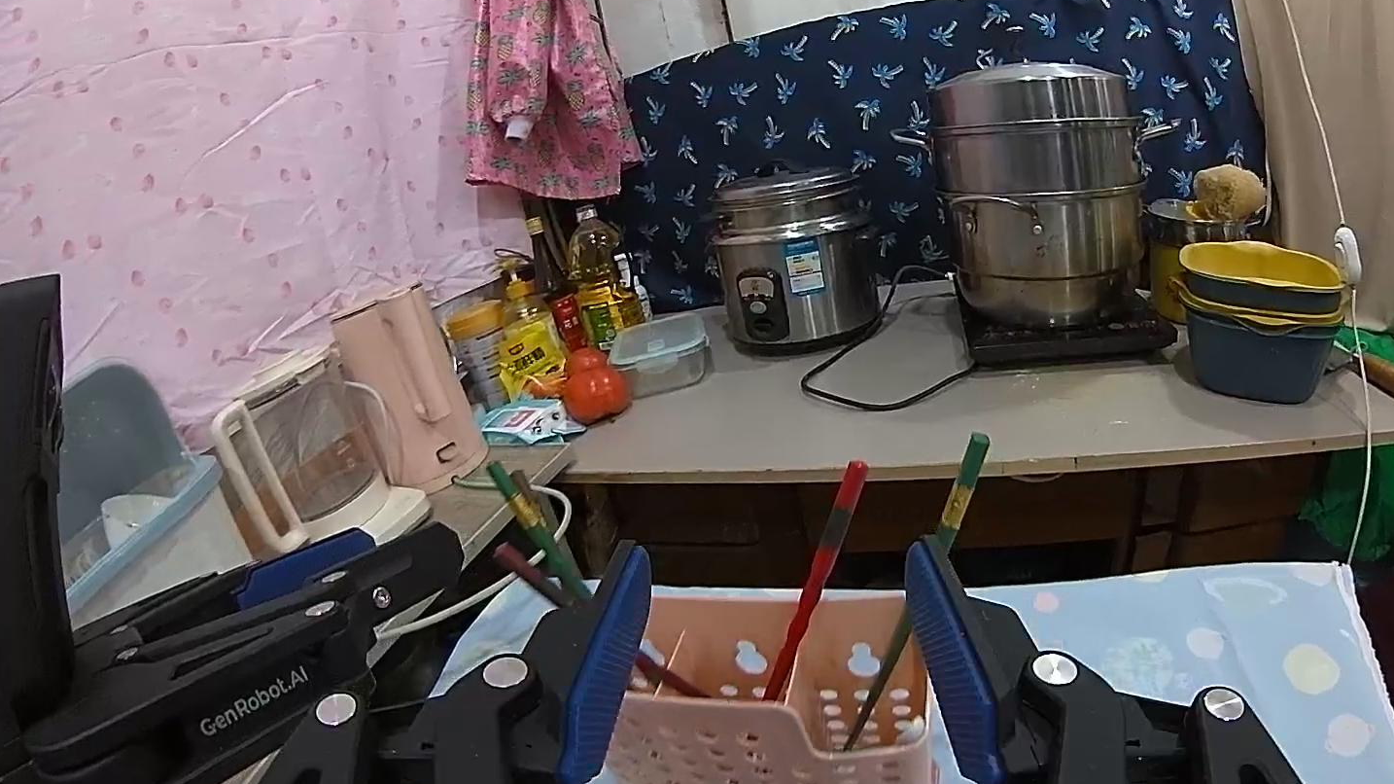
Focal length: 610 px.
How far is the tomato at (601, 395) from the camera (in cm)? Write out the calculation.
Actual size: about 9.5 cm
Edge pixels: (563, 388), (629, 401)
Size in the image = sqrt((629 - 563)^2 + (401 - 388)^2) = 67 px
Distance from the camera = focal length * actual size / size in the image = 610 * 9.5 / 67 = 86.5 cm
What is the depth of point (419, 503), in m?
0.569
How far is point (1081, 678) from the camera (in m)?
0.073
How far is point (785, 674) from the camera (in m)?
0.271
